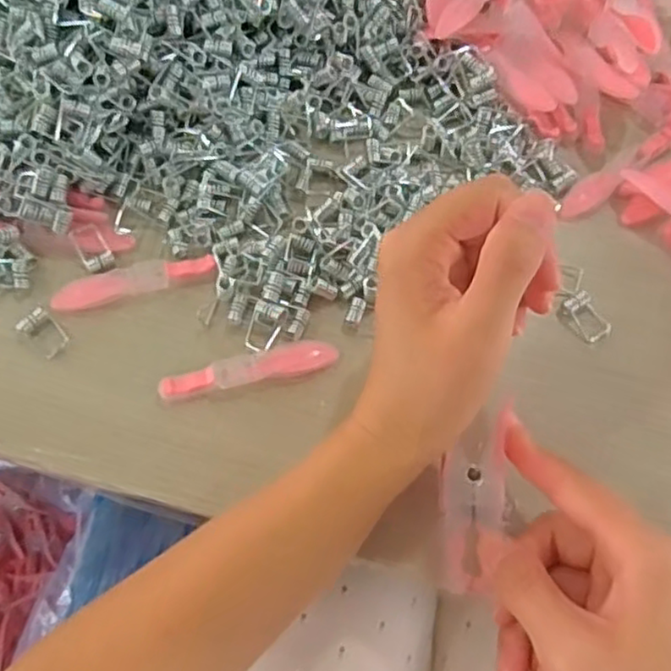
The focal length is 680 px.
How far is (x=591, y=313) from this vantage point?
1.039ft

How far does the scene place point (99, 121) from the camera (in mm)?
332

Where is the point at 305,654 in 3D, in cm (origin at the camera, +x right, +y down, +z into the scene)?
(-1.4, 14.4, 30.8)

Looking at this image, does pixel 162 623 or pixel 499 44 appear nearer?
pixel 162 623

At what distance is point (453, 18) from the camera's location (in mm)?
361

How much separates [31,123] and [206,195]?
89 millimetres

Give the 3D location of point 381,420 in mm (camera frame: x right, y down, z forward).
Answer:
(17, 31, 247)

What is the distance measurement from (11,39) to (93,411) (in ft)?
0.61

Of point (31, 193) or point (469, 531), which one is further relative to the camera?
point (31, 193)

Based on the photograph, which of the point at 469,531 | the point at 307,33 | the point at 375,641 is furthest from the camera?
the point at 307,33

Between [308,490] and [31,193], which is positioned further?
[31,193]

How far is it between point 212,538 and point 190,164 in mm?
189

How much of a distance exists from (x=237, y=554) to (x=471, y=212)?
5.72 inches

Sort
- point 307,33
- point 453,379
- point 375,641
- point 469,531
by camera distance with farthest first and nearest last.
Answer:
point 307,33, point 375,641, point 469,531, point 453,379

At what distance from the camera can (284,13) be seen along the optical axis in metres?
0.35

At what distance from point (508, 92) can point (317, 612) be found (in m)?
0.27

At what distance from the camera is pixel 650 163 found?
13.68 inches

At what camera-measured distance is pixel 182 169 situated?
34.3cm

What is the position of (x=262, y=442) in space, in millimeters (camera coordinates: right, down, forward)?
(-32, 48, 303)

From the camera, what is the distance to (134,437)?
300 millimetres

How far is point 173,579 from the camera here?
0.793 feet

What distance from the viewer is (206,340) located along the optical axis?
32.0 cm

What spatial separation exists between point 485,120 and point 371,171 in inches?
2.66
